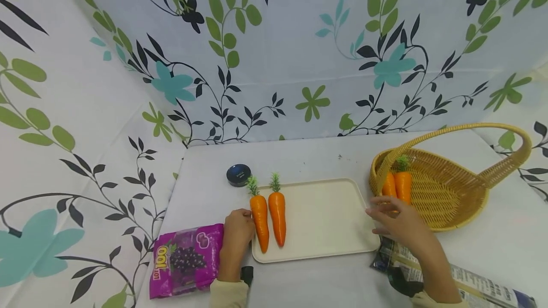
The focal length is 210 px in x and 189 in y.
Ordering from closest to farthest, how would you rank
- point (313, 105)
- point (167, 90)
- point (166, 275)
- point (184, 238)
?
point (166, 275), point (184, 238), point (167, 90), point (313, 105)

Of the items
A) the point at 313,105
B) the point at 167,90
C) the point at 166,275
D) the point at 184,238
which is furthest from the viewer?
the point at 313,105

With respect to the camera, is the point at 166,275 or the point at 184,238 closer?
the point at 166,275

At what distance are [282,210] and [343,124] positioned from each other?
37.7 cm

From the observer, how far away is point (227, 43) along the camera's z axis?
0.459 meters

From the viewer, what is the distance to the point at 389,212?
454 mm

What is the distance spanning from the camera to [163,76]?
50.7 cm

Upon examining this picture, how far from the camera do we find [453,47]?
49.5 centimetres

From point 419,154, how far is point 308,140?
33.1cm

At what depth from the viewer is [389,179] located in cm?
55.4

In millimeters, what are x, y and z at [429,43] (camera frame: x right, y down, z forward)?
(357, -288, 487)

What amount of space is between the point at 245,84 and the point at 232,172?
278 millimetres

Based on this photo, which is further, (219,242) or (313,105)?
(313,105)

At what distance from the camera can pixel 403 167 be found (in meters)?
0.584

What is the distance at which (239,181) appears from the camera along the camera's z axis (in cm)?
60.5

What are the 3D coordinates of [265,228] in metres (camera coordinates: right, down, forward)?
(-0.031, 0.202, 0.504)

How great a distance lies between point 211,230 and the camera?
0.468 m

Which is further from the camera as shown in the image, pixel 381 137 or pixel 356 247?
pixel 381 137

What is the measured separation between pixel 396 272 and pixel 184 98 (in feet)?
2.145

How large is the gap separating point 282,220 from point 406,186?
0.341m

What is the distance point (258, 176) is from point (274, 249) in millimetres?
230

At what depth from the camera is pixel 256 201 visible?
53.4 centimetres

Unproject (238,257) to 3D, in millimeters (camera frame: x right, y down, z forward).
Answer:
(-74, 219, 391)
